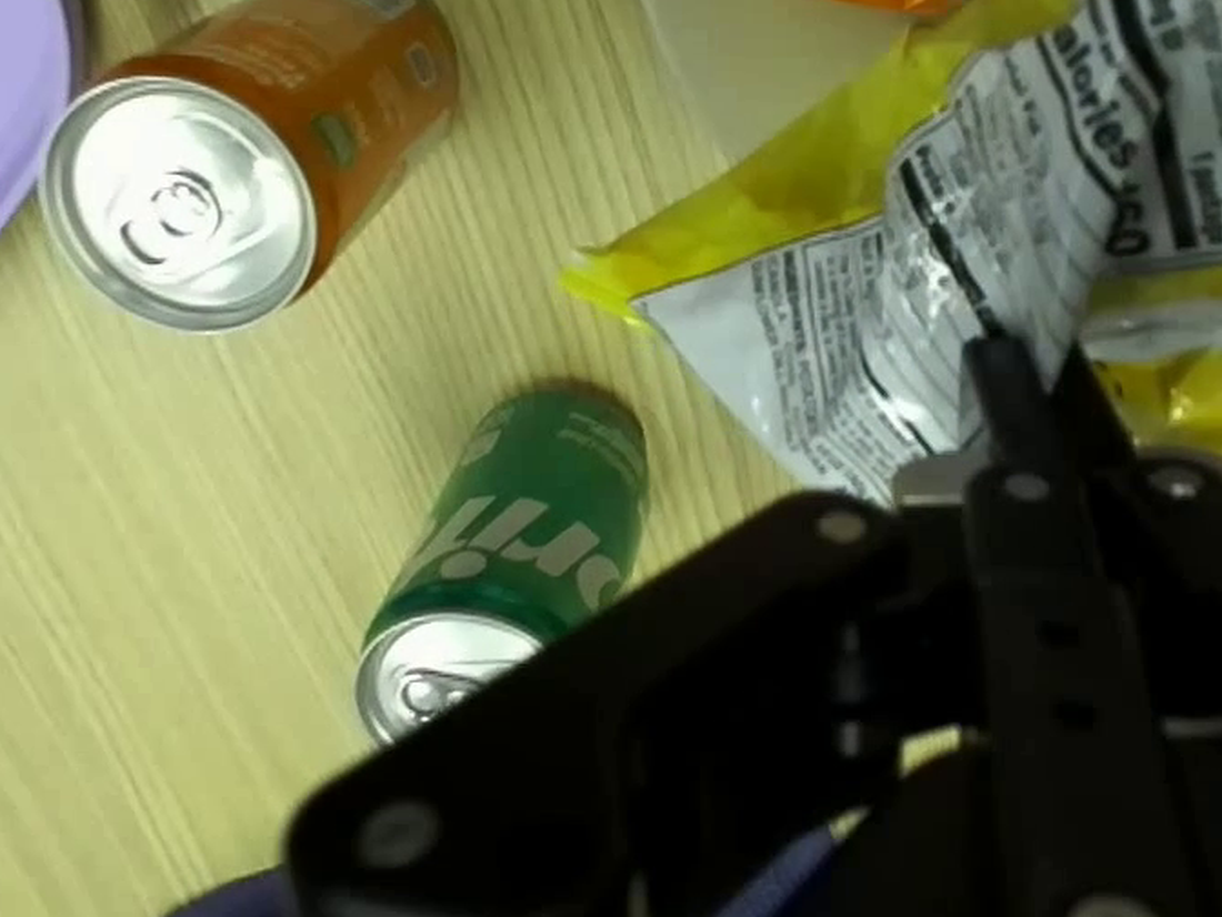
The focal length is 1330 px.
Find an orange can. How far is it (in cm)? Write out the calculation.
Pixel: (235, 148)
Edges: (198, 28), (321, 274)
Apparent size = sqrt((321 - 198)^2 + (274 - 28)^2) = 275 px
True size: about 5.5 cm
Depth = focal length * true size / apparent size = 1330 * 5.5 / 275 = 26.6 cm
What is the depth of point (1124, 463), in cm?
13.6
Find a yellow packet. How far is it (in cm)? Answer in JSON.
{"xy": [1164, 161], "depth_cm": 15.5}
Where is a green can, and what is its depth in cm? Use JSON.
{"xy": [526, 557], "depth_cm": 31.5}
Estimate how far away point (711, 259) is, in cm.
18.5
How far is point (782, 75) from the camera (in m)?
0.281
